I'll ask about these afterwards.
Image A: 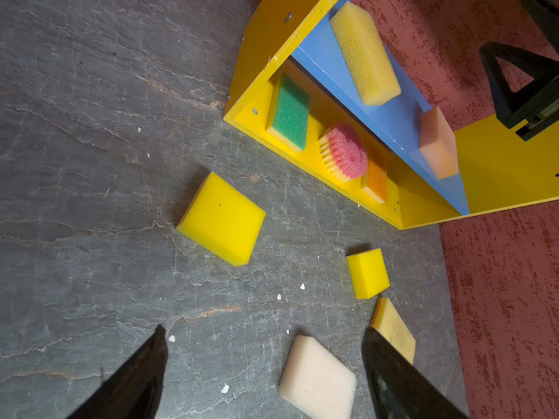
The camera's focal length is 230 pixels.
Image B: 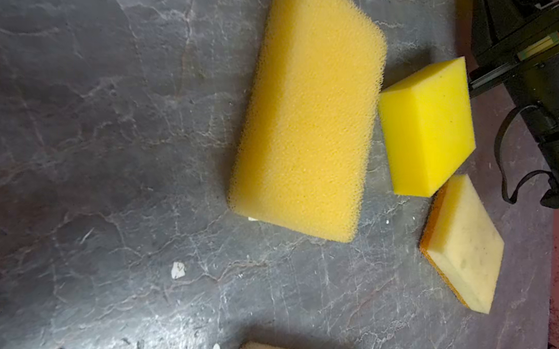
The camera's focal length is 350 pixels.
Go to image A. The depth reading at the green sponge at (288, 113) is 0.39 m.
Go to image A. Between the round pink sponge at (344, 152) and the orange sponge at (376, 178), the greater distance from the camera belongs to the orange sponge.
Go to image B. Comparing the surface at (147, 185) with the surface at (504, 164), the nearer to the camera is the surface at (147, 185).
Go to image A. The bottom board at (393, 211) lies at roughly 0.59 m from the camera.
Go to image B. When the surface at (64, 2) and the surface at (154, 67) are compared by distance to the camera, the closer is the surface at (64, 2).
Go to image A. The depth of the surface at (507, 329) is 0.67 m.
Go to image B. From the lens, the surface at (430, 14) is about 0.30 m away.
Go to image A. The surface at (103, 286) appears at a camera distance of 0.20 m.
